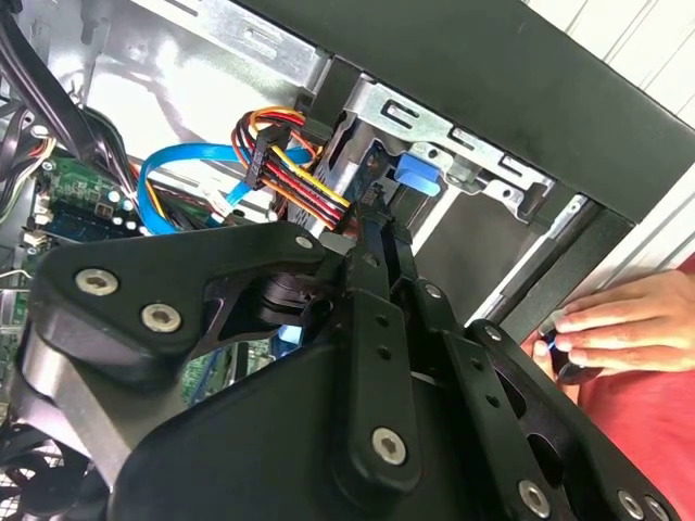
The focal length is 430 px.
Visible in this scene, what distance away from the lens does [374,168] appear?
165 millimetres

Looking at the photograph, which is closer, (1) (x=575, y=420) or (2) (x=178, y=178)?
(1) (x=575, y=420)

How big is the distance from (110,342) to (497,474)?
0.062 meters

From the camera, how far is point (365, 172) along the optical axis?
0.545 ft

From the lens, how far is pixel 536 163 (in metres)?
0.145

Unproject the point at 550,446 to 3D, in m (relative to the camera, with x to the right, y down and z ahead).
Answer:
(0.045, 0.041, 0.094)

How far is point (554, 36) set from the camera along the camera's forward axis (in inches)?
4.83

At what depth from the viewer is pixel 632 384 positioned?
56.8 centimetres

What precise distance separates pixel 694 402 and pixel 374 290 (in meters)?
0.613

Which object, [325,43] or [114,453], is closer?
[114,453]

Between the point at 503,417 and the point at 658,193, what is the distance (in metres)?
0.126

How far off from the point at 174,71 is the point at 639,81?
0.326 meters

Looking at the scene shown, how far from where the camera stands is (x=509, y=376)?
0.107m

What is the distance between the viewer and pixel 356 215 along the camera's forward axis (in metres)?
0.149

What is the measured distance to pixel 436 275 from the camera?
267 millimetres

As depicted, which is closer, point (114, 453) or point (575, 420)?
point (114, 453)

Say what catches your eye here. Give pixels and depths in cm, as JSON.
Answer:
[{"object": "blue bracket", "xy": [419, 174], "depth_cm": 15.5}]

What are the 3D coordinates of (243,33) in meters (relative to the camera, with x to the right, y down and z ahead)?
(-0.028, -0.061, 0.116)
